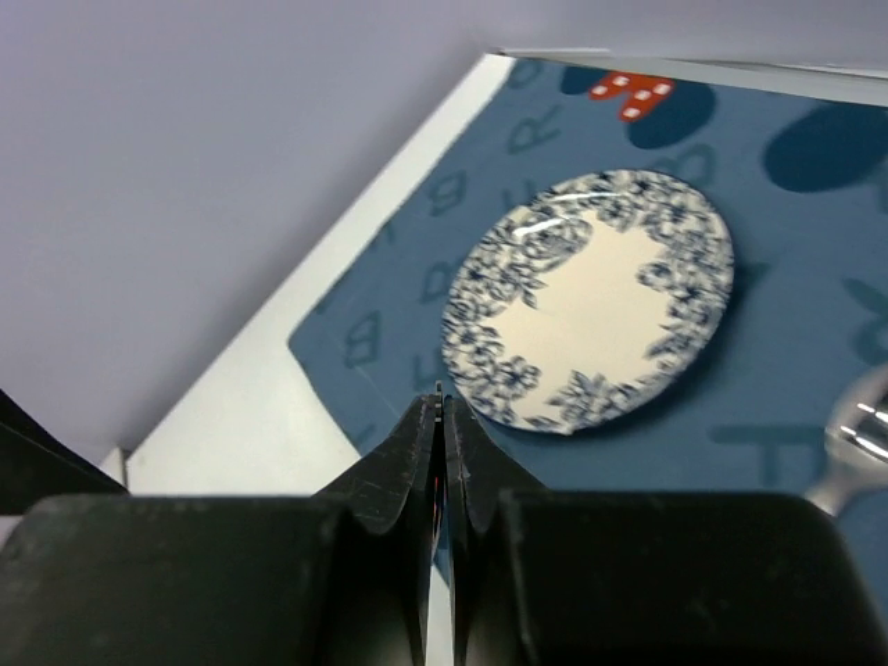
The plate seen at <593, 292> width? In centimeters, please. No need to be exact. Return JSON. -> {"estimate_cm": 21}
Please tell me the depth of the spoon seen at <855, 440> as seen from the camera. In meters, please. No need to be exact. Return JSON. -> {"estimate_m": 0.25}
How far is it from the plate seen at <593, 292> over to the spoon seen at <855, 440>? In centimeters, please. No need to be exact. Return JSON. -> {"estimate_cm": 18}
